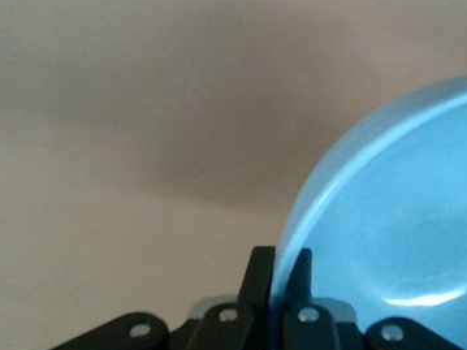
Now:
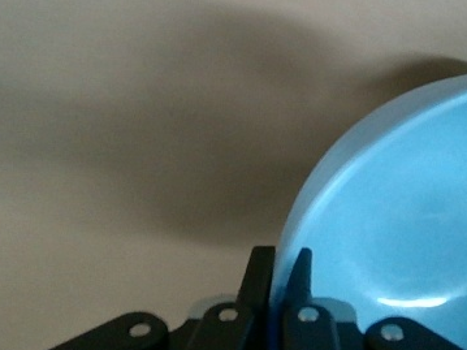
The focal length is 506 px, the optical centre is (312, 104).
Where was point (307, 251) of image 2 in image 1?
on the gripper
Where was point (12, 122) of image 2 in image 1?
hidden
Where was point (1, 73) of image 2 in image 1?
hidden
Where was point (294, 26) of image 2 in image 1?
out of view
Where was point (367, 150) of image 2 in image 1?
moved
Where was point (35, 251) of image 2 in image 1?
hidden
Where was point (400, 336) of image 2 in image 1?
on the gripper
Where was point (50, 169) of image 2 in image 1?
hidden
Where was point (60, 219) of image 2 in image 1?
out of view
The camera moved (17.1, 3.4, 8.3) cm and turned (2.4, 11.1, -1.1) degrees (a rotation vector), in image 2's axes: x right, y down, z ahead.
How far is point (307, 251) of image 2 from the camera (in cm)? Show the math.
In image 1: it moves with the camera, so can't triangulate
Depth ~ 15.6 cm
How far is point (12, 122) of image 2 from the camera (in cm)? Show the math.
In image 1: hidden, so can't triangulate
Depth ~ 25.0 cm
